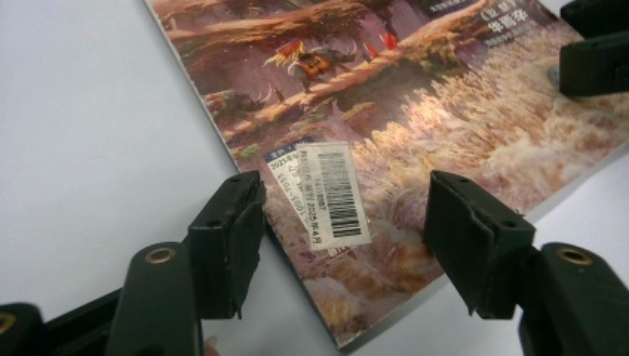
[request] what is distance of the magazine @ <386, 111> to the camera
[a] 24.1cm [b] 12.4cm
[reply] [b] 12.4cm
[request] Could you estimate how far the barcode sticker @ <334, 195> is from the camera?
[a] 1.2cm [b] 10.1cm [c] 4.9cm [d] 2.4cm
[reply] [b] 10.1cm
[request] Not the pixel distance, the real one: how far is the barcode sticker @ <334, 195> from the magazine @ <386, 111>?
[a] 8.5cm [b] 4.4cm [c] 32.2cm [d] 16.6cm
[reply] [b] 4.4cm
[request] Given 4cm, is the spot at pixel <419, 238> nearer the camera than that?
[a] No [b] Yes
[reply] [a] No
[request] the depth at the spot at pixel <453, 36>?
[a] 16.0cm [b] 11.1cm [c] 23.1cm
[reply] [a] 16.0cm
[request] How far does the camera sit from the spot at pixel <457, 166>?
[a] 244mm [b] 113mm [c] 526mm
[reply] [b] 113mm
